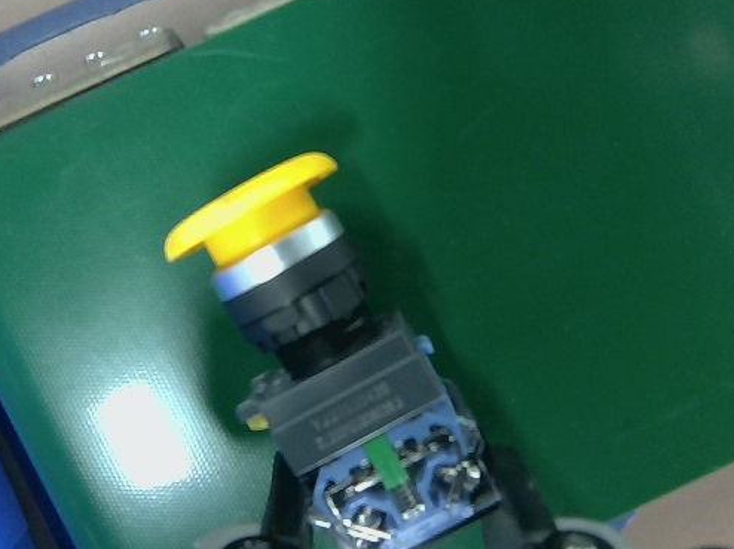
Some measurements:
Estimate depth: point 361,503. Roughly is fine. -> 143 mm
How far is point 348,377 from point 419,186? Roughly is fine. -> 61 mm
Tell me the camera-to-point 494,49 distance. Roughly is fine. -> 174 mm
